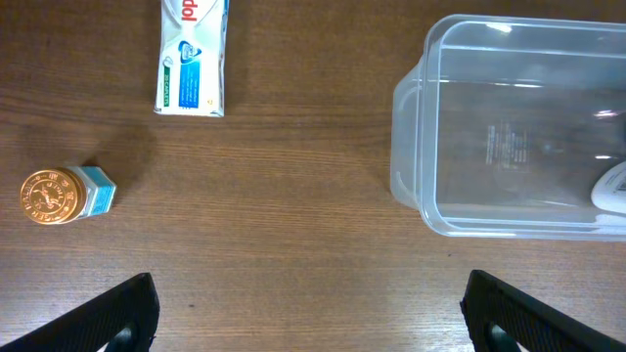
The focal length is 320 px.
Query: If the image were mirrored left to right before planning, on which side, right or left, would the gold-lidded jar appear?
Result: right
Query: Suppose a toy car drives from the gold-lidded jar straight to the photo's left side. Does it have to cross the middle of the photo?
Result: no
